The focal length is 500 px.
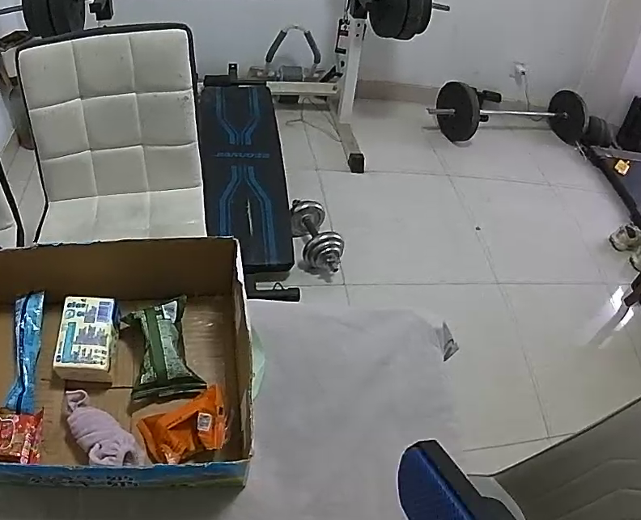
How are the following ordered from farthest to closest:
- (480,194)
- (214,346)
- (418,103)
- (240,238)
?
(418,103)
(480,194)
(240,238)
(214,346)

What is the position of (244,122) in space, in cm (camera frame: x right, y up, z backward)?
(-27.9, 53.6, -188.3)

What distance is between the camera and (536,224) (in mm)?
2078

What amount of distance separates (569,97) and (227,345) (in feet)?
8.766

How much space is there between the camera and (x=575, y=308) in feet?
5.913

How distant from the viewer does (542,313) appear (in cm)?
174.7

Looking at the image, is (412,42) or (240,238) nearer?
(240,238)

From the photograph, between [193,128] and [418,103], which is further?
[418,103]

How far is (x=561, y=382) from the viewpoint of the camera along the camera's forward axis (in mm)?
1563

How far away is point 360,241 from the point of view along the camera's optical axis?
1.787 meters

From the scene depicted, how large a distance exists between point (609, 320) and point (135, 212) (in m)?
1.821

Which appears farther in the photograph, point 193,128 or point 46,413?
point 193,128

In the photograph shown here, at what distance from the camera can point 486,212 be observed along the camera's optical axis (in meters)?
2.046

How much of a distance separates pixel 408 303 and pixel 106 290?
3.961ft

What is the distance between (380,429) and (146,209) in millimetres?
839

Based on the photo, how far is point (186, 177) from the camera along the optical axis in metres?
1.185

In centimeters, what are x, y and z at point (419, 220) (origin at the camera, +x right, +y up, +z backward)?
(39.0, 15.4, -192.2)

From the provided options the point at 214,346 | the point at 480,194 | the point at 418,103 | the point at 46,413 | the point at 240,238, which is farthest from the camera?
the point at 418,103

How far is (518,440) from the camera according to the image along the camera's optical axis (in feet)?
4.563

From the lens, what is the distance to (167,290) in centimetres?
60.3

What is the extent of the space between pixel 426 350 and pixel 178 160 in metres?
0.777

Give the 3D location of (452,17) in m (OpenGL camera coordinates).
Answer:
(0.687, 1.130, -2.124)

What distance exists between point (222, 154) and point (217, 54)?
617mm
